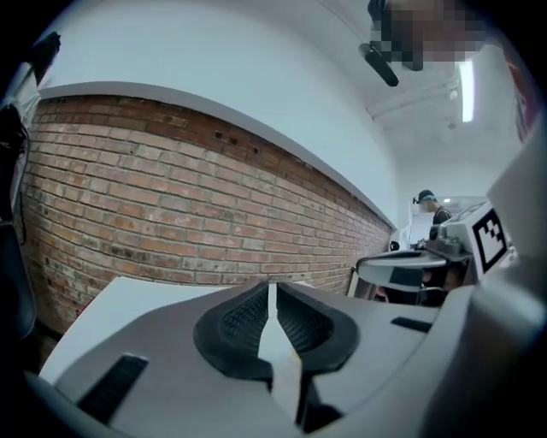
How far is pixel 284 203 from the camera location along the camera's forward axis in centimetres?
71.8

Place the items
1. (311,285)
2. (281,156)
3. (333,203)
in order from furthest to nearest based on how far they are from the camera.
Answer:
1. (333,203)
2. (311,285)
3. (281,156)

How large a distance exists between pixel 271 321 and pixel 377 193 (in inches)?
63.11

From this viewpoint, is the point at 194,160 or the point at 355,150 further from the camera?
the point at 355,150

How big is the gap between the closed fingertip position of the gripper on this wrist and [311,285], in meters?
0.920

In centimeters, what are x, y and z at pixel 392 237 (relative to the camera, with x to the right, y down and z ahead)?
(257.6, 39.1, 218.0)

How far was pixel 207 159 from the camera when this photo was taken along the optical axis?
1.664 feet

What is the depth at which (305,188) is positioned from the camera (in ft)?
2.626

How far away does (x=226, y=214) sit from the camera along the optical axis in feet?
1.839

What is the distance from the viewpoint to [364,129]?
1098 millimetres

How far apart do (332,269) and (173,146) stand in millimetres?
1307

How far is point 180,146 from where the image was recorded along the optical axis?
44.5 cm

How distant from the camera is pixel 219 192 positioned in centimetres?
54.1

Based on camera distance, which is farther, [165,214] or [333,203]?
[333,203]

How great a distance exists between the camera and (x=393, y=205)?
1.744m

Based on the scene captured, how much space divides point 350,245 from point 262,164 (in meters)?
1.118

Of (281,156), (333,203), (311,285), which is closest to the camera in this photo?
(281,156)

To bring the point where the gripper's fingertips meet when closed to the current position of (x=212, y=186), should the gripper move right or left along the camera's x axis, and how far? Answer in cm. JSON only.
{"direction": "left", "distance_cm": 26.9}

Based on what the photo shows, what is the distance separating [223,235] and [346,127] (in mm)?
1219

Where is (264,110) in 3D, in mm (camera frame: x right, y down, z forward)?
(-36, -487, 481)

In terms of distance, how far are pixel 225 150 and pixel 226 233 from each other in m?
0.391

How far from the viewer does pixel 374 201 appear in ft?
3.831

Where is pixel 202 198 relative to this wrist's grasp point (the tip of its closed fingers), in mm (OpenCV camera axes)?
(-305, -143, 395)

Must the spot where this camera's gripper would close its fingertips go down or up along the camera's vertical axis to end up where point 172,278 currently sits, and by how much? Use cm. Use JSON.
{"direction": "down", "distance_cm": 19.7}

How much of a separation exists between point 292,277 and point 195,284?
55.2 centimetres

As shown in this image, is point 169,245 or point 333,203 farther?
point 333,203

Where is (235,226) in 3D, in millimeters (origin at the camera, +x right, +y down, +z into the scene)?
(-171, 33, 582)
